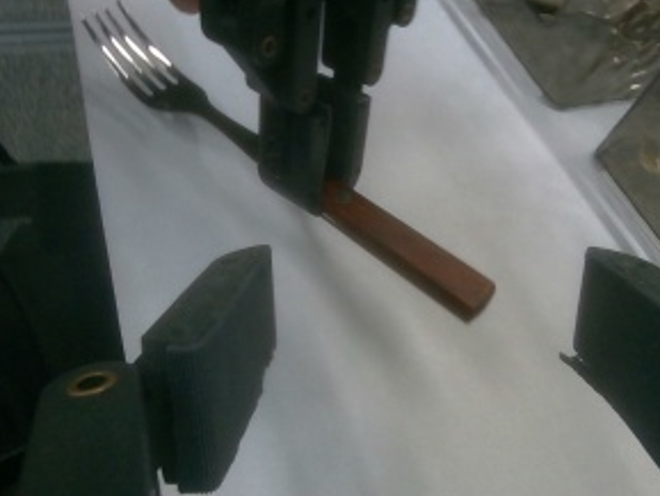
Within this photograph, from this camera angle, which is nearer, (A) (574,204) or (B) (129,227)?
(B) (129,227)

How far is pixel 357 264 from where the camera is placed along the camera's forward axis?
205 mm

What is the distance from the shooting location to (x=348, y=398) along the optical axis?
0.572 ft

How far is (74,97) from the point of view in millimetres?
1024

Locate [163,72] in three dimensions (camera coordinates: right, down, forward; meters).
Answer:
(-0.079, -0.084, 0.245)

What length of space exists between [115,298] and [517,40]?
268 millimetres

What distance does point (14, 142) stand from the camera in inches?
37.38

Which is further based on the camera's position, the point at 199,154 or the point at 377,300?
the point at 199,154

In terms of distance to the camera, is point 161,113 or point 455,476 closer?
point 455,476

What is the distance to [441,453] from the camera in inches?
6.64

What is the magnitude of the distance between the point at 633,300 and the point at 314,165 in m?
0.106

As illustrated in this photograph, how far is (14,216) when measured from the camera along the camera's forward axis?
315mm

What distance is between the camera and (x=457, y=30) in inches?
12.24

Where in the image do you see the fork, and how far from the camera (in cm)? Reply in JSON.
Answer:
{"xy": [142, 62], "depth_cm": 24.6}

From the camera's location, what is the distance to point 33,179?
34.5 cm

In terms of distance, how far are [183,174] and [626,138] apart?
0.219 m

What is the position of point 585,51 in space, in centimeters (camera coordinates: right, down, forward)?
(13.8, -10.6, 25.4)

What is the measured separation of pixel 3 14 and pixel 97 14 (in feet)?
3.607
